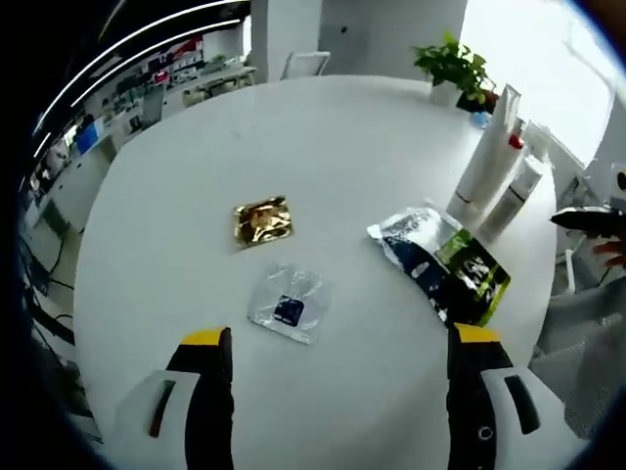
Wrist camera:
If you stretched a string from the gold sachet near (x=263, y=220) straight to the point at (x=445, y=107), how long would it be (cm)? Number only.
91

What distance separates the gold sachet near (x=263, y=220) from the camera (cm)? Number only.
22

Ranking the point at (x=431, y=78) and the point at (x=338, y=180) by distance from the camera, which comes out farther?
point at (x=431, y=78)

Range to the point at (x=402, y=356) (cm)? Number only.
14

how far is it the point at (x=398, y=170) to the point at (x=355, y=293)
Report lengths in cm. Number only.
21

